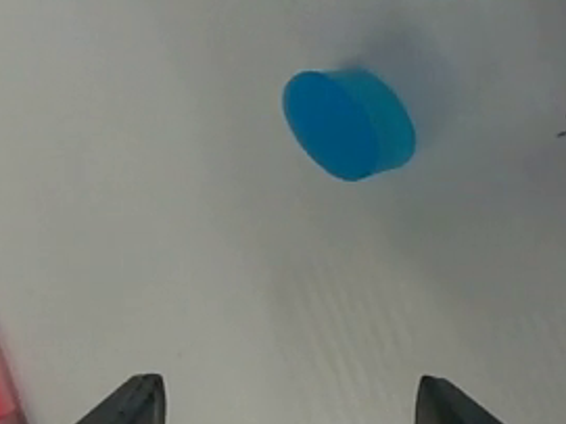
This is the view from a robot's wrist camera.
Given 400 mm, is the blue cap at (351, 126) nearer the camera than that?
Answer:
Yes
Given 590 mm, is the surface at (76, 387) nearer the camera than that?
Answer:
Yes
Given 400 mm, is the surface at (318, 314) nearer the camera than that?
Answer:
Yes
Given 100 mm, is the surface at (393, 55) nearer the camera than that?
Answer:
No
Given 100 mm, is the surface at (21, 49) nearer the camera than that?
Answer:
No
